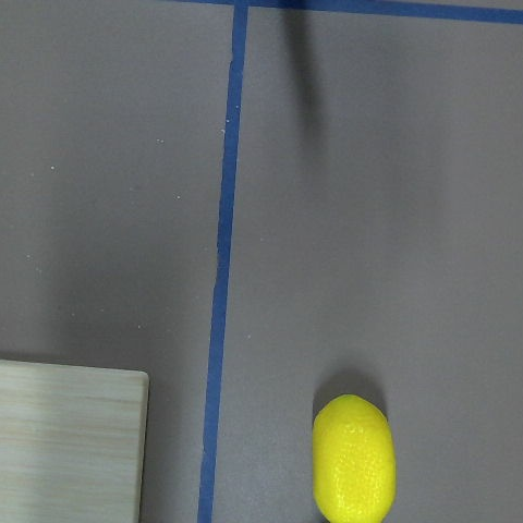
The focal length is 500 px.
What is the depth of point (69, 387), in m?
0.35
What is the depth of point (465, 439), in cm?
35.6
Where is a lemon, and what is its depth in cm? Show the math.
Position in the image: (351, 435)
Edges: (313, 458), (394, 458)
Size in pixels = 394 - 313 = 81 px
Physical size ≈ 5.2 cm
Distance = focal length * physical size / size in pixels = 500 * 5.2 / 81 = 32.1 cm
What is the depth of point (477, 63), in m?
0.36
